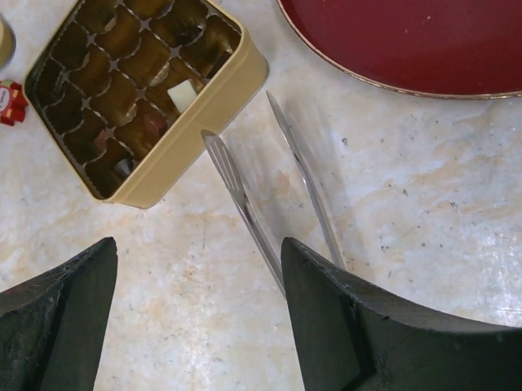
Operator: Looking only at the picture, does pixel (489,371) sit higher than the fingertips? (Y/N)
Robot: N
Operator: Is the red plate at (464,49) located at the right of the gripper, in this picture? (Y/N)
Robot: Y
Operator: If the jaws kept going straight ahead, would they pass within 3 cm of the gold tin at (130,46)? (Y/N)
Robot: N
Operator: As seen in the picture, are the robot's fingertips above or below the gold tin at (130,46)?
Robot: below
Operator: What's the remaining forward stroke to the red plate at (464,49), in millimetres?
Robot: 147 mm
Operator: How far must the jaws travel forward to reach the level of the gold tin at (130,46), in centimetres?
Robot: 22.1 cm
